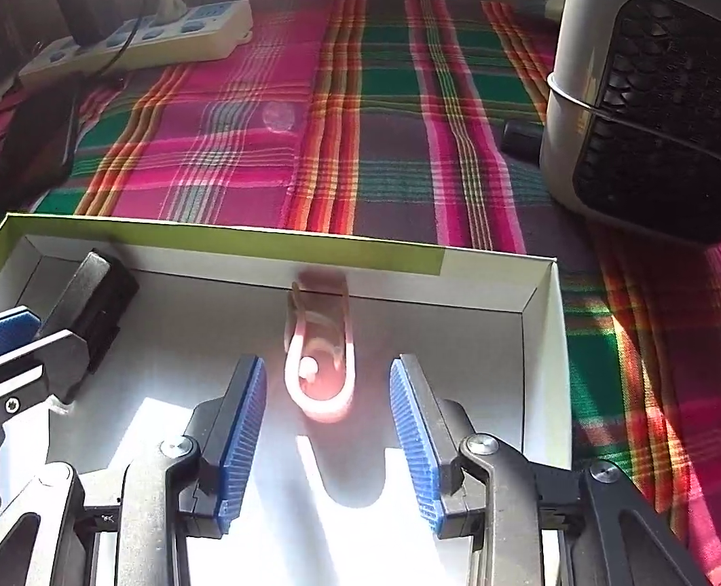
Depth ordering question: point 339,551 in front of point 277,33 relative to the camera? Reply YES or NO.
YES
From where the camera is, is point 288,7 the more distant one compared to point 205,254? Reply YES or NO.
YES
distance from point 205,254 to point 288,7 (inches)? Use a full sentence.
The distance separating point 205,254 and point 288,7 is roughly 12.3 inches.
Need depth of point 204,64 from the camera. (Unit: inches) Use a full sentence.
Relative to the camera, point 204,64 sits at a depth of 10.8 inches.
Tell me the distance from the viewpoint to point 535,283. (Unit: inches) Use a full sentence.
Along the camera's viewing axis, point 535,283 is 5.4 inches out.
